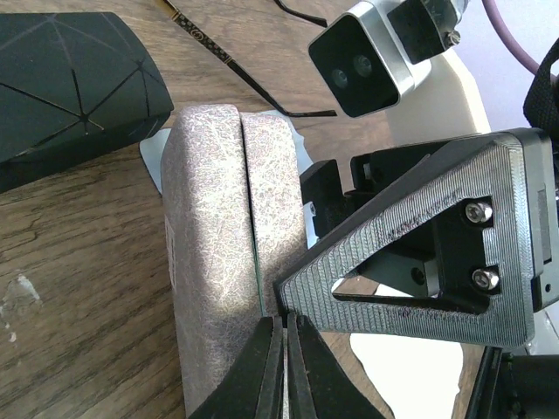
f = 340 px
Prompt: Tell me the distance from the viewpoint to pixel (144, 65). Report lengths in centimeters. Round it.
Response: 15 cm

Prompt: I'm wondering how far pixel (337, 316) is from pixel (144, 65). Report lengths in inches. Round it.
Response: 5 in

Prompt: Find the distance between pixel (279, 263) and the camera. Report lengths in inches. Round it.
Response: 4 in

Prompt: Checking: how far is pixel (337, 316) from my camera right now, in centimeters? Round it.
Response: 10 cm

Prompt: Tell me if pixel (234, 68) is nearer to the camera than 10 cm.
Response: No

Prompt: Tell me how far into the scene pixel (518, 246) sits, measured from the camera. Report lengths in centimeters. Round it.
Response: 10 cm

